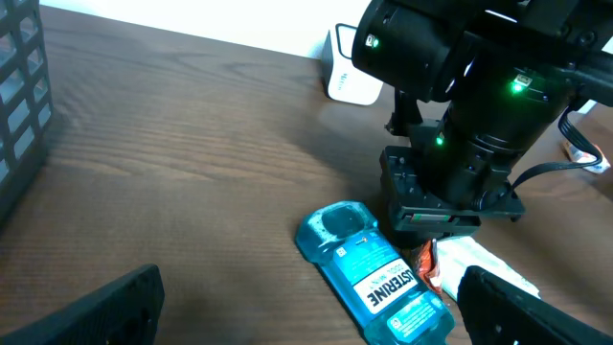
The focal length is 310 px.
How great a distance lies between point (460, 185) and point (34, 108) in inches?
12.11

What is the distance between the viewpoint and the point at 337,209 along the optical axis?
0.917ft

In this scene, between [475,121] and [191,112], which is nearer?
[475,121]

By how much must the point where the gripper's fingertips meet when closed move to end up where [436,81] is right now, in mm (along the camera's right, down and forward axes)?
(75, -86, 84)

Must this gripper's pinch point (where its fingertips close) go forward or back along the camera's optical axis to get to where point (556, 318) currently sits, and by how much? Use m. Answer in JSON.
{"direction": "back", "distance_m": 0.033}

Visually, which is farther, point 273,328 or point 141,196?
point 141,196

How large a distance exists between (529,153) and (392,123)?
1.355 ft

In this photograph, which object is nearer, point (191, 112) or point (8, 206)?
point (8, 206)

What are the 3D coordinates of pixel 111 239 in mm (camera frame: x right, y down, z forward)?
(-149, 50, 233)

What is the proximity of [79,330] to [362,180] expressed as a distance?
1.069 feet

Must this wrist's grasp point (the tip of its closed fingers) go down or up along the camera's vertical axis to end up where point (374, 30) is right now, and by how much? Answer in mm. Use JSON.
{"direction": "up", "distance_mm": 118}

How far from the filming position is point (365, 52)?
0.624 feet

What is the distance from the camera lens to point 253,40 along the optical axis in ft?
1.808

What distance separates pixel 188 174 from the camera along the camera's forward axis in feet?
0.983

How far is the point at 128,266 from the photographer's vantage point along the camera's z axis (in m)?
0.222

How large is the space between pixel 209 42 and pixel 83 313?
20.79 inches

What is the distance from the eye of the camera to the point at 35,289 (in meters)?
0.195

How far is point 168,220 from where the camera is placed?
25.7 centimetres

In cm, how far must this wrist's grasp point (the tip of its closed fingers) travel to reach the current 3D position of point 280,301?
15.6

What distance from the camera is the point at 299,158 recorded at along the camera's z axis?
0.366 meters

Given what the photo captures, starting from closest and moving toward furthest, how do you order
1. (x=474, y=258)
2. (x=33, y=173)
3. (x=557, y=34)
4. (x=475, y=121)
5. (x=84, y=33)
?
1. (x=557, y=34)
2. (x=475, y=121)
3. (x=33, y=173)
4. (x=474, y=258)
5. (x=84, y=33)

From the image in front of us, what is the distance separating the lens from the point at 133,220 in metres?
0.249

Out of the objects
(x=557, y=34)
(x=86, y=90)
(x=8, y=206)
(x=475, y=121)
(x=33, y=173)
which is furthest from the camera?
(x=86, y=90)

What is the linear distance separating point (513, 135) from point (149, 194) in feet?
0.915

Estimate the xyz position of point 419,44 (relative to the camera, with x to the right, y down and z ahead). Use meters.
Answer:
(0.062, -0.072, 0.174)

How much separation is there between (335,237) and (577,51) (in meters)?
0.189

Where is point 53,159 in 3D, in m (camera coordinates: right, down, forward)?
(-0.223, -0.012, 0.268)
